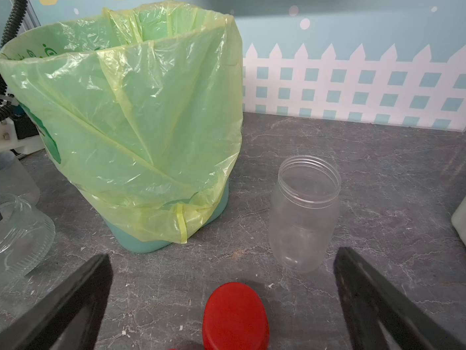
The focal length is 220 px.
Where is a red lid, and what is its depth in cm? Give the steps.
Position in the image: (235, 317)
Edges: (203, 316), (266, 316)
Size in pixels = 266 - 203 = 63 px
Real size ~ 6.6 cm
Distance = focal length * real size / size in pixels = 220 * 6.6 / 63 = 23.0 cm
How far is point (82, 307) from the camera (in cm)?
8.2
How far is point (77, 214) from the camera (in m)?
0.39
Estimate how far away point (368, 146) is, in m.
0.47
